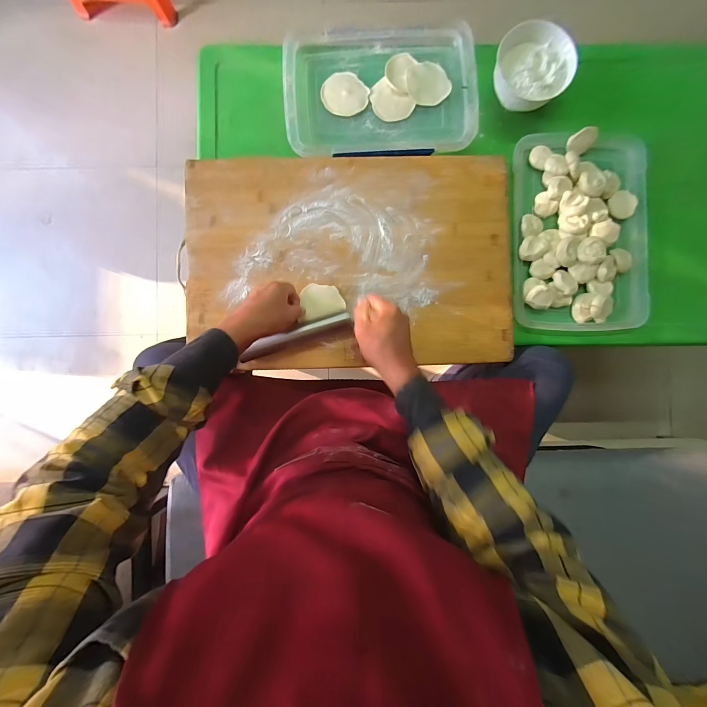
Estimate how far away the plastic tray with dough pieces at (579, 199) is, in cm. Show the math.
Edges: (583, 128), (586, 331)
True span ≈ 38.8 cm
Span in the image = √((586 − 583)² + (331 − 128)²) = 203 px
Focal length ≈ 310 px
Depth = focal length × true span ÷ span in the image = 310 × 38.8 ÷ 203 = 59.3 cm
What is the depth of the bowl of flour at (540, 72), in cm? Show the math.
Edges: (531, 19), (531, 111)
True span ≈ 16.8 cm
Span in the image = 111 − 19 = 92 px
Depth = focal length × true span ÷ span in the image = 310 × 16.8 ÷ 92 = 56.6 cm
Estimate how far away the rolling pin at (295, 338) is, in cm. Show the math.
Edges: (240, 355), (351, 317)
True span ≈ 19.7 cm
Span in the image = √((351 − 240)² + (355 − 317)²) = 117 px
Depth = focal length × true span ÷ span in the image = 310 × 19.7 ÷ 117 = 52.2 cm
